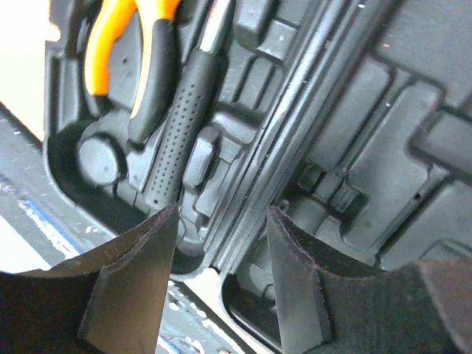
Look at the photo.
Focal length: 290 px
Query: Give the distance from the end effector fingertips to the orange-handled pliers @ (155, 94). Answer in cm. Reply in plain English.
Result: Distance is 7.5 centimeters.
